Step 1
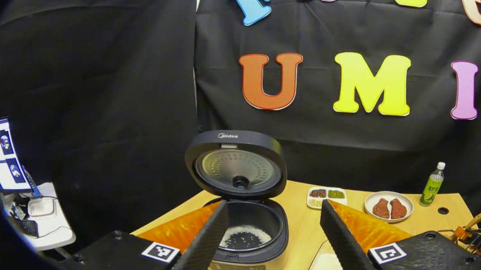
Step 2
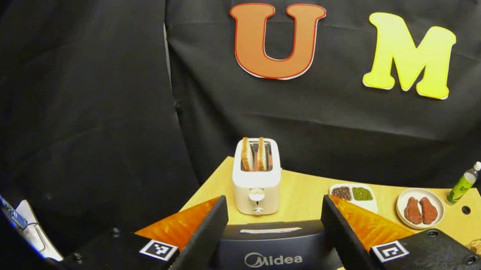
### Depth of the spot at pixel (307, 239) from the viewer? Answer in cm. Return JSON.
{"estimate_cm": 12.0}

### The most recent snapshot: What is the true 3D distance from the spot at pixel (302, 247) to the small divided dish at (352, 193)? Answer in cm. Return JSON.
{"estimate_cm": 51.8}

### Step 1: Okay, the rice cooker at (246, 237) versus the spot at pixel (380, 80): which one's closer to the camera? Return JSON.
{"estimate": "rice cooker at (246, 237)"}

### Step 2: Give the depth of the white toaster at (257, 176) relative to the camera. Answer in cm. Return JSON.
{"estimate_cm": 43.6}

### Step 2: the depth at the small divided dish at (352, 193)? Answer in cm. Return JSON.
{"estimate_cm": 52.4}

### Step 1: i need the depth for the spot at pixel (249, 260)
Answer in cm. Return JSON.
{"estimate_cm": 31.7}

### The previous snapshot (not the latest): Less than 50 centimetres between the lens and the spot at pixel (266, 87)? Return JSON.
{"estimate": false}

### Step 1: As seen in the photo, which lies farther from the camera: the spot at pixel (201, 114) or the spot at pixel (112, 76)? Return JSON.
{"estimate": "spot at pixel (201, 114)"}

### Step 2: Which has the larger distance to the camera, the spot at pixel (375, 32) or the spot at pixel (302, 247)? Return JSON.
{"estimate": "spot at pixel (375, 32)"}

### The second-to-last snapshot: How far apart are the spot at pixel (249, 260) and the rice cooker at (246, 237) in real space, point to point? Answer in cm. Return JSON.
{"estimate_cm": 16.2}

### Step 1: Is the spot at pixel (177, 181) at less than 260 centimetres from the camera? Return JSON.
{"estimate": true}

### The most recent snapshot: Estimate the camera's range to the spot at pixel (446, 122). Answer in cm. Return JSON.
{"estimate_cm": 41.1}

